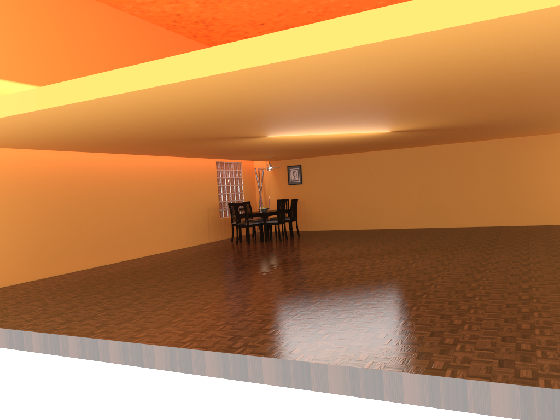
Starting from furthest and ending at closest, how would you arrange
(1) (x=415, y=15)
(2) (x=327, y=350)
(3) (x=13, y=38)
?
1. (3) (x=13, y=38)
2. (2) (x=327, y=350)
3. (1) (x=415, y=15)

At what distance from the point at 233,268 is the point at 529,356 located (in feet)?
14.1

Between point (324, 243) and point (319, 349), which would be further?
point (324, 243)

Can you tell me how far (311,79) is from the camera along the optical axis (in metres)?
3.22

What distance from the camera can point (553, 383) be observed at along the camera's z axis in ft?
7.49

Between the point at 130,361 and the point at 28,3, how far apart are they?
5.60 meters

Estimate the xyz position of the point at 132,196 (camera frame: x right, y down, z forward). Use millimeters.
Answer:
(-2511, -237, 8231)

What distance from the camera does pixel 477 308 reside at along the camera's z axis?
3683mm

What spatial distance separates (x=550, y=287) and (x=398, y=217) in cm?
633

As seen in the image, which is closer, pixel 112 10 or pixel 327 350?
pixel 327 350

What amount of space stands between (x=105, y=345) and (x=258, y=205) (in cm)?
863

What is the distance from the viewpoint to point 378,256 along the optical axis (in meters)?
6.69

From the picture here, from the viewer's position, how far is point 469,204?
32.2 ft

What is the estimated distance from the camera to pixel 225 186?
10809 millimetres

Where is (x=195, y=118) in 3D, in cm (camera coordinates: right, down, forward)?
(-79, -86, 456)

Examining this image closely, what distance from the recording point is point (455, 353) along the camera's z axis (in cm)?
276

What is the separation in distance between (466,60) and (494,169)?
286 inches

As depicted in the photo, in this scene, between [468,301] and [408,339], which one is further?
[468,301]

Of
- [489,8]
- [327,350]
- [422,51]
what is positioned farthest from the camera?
[327,350]

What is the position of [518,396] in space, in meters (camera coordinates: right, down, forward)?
(1.13, 0.88, 2.29)

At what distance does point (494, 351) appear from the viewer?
2.74 meters

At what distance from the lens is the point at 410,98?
4204mm

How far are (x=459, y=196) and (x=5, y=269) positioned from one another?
26.7 feet
